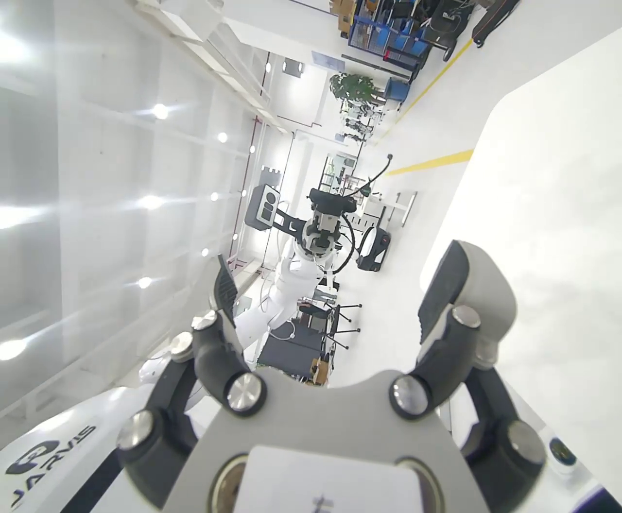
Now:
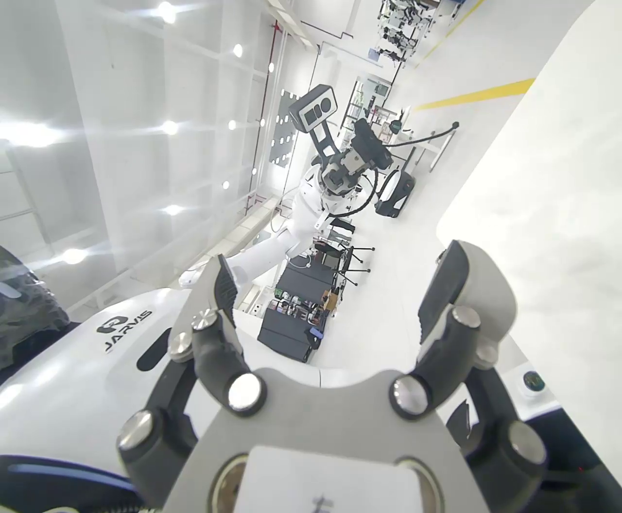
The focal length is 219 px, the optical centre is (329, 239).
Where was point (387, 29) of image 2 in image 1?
[348, 119]
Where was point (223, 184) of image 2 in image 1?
[202, 252]
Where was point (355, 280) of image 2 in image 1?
[345, 343]
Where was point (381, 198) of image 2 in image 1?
[361, 254]
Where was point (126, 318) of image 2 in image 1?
[57, 443]
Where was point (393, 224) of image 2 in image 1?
[377, 277]
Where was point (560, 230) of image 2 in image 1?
[535, 278]
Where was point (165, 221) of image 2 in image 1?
[133, 295]
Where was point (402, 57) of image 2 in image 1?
[363, 138]
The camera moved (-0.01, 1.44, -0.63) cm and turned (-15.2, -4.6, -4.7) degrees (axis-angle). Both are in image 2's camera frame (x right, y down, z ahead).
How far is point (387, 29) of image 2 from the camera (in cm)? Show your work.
Same point in image 1: (348, 119)
Lens distortion: small
Without the rotation = (348, 119) rotated by (15.2, 4.6, 4.7) degrees = (387, 29)
Shift in x = 387 - 387 = 0 px, too small to triangulate
Estimated depth: about 568.4 cm
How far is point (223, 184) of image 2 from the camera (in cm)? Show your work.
Same point in image 1: (202, 252)
Lens distortion: small
Without the rotation = (202, 252) rotated by (15.2, 4.6, 4.7) degrees = (223, 184)
Shift in x = 223 - 223 = 0 px, too small to triangulate
Estimated depth: about 669.1 cm
